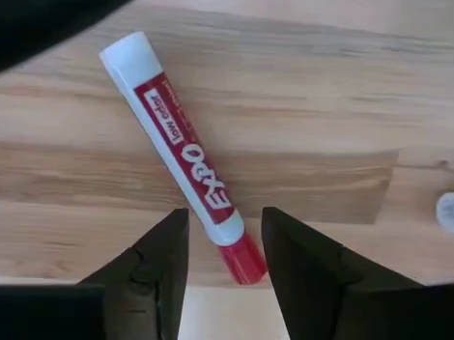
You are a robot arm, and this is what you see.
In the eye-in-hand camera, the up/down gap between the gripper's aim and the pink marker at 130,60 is 2 in up.
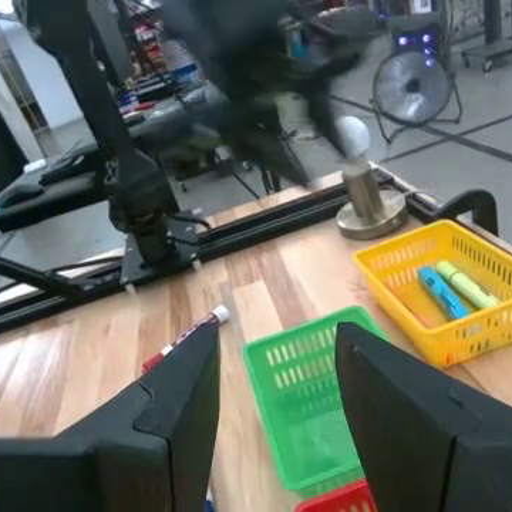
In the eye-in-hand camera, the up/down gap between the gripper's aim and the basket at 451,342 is 5 in down.
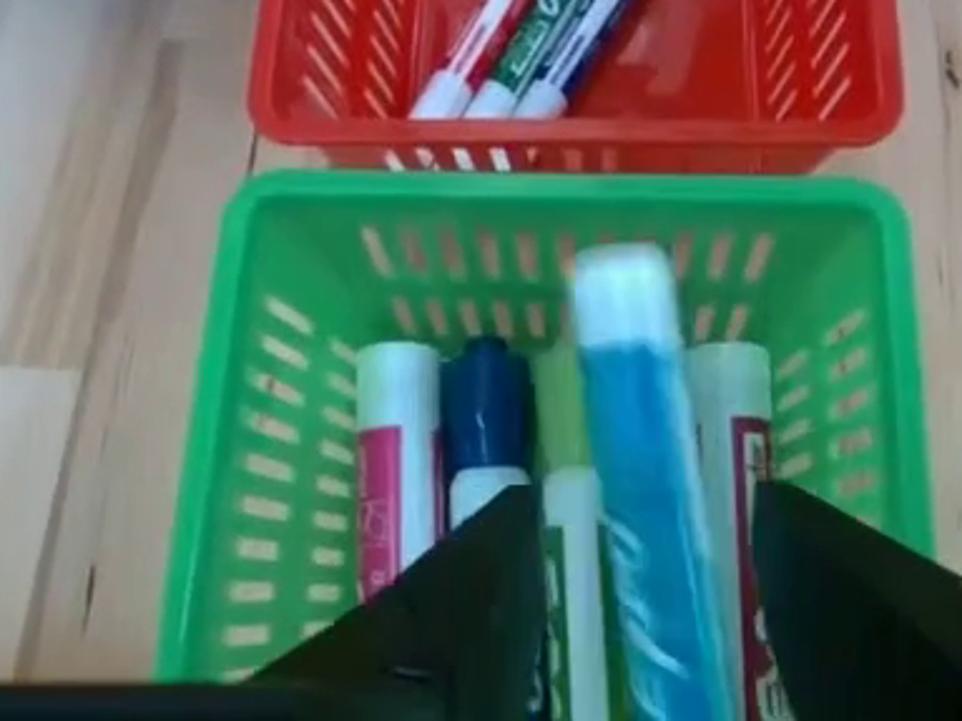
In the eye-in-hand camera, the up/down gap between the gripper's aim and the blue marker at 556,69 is 2 in up.
